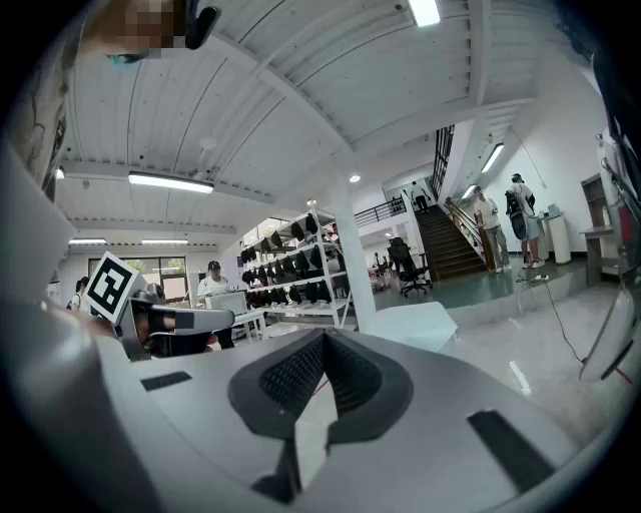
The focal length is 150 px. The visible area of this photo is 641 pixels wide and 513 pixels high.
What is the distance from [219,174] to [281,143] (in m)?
1.17

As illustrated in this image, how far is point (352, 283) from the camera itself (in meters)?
2.11

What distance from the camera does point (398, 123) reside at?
1664 millimetres

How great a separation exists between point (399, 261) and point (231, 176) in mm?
3378

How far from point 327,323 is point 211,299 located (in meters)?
1.88

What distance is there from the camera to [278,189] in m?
2.98

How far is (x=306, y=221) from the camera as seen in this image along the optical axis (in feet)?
6.14

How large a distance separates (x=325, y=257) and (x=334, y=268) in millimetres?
1436

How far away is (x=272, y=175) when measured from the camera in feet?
8.23

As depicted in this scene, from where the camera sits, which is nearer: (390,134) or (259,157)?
(390,134)

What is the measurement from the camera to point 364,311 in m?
2.06

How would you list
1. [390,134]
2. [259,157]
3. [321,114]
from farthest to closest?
1. [259,157]
2. [390,134]
3. [321,114]

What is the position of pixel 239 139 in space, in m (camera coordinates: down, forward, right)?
(-1.523, 1.571, -1.114)

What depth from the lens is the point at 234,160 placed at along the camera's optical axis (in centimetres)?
190.0

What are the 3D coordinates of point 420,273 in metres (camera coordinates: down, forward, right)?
(0.330, 2.572, 1.786)

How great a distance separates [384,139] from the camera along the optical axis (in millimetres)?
1838

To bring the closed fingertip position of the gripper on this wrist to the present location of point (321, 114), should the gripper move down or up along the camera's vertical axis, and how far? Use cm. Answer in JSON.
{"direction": "up", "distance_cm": 167.0}

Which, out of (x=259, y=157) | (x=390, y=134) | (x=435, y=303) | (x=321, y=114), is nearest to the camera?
(x=435, y=303)

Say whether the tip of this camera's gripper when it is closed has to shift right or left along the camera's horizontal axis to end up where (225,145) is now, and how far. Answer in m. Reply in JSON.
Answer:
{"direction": "left", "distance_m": 1.322}

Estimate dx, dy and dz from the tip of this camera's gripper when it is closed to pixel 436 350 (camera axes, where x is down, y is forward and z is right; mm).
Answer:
(409, 467, 551)

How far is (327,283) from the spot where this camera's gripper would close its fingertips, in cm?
168.9

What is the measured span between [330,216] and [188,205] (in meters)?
3.00

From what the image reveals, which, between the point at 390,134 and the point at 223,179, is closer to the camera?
the point at 390,134

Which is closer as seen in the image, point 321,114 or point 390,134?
point 321,114

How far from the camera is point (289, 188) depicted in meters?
2.87

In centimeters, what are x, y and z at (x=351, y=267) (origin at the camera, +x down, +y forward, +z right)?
(16.5, 213.4, 37.6)

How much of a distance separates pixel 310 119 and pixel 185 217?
352.8 centimetres
